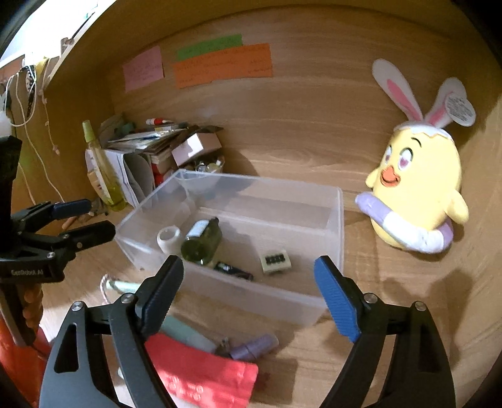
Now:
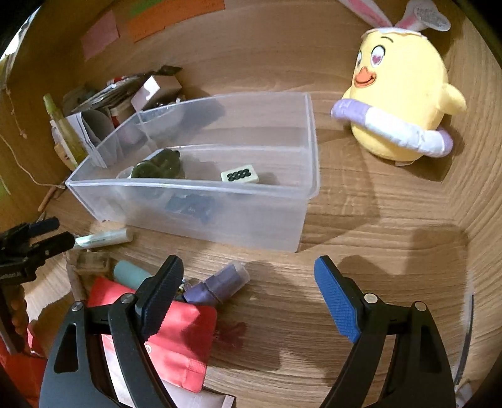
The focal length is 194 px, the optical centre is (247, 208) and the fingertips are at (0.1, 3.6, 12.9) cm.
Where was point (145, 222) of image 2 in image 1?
[187, 283]
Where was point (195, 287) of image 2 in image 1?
[238, 347]
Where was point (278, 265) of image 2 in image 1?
[299, 335]
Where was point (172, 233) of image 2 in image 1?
[213, 299]
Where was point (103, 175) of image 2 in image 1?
[145, 229]
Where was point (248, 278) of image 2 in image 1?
[277, 343]
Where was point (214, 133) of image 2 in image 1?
[250, 202]
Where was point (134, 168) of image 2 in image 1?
[181, 238]
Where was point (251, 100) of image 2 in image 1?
[291, 187]
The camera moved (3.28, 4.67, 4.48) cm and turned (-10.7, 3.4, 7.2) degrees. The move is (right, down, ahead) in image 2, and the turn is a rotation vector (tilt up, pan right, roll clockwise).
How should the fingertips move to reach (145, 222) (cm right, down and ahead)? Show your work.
In image 1: (187, 283)
Lens distortion: too large to triangulate
Depth by eye ~ 17.6 cm
Right of the camera ~ -10.4 cm
Down from the camera ~ 1.4 cm
From the fingertips = (right, down, depth) - fingertips = (-10.4, 1.4, 17.6) - (0.1, 3.6, 12.9) = (-10.5, -2.2, 4.7) cm
If I closed now, would that point be between the fingertips? no
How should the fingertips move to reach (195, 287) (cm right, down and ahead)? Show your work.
In image 1: (238, 347)
Lens distortion: too large to triangulate
Depth by eye ~ 12.1 cm
Right of the camera ~ -3.6 cm
Down from the camera ~ 5.4 cm
From the fingertips = (right, down, depth) - fingertips = (-3.6, 5.4, 12.1) - (0.1, 3.6, 12.9) = (-3.7, 1.8, -0.8) cm
If I closed now, would that point be between the fingertips? maybe
